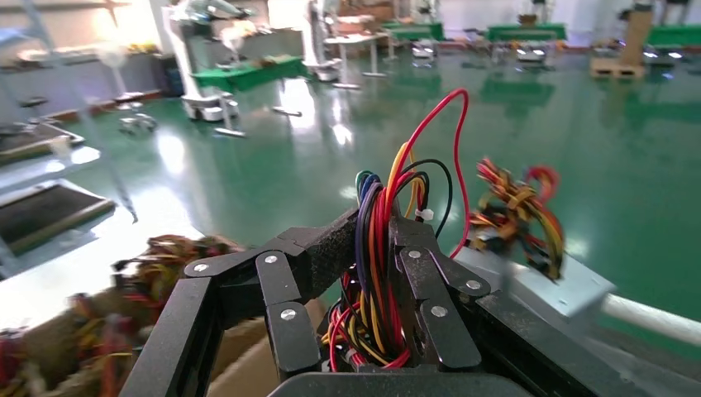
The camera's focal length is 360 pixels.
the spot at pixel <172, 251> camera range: 0.6m
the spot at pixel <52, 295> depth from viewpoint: 0.9m
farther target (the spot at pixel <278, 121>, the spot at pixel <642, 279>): the spot at pixel <278, 121>
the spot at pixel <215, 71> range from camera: 3.7m
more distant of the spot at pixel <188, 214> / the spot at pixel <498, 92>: the spot at pixel <498, 92>
